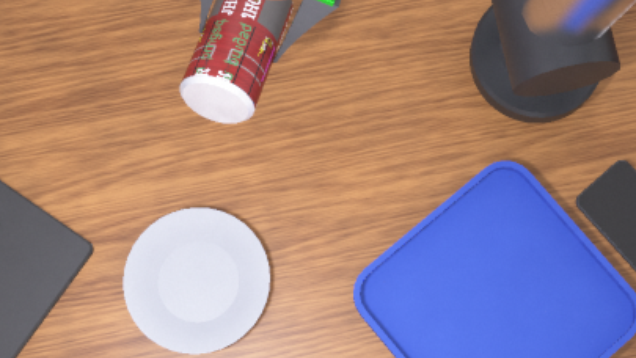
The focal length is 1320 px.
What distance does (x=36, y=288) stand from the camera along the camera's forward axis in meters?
1.35

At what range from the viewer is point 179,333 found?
1336mm

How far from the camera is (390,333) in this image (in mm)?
1339

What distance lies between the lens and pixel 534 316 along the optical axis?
1339 mm
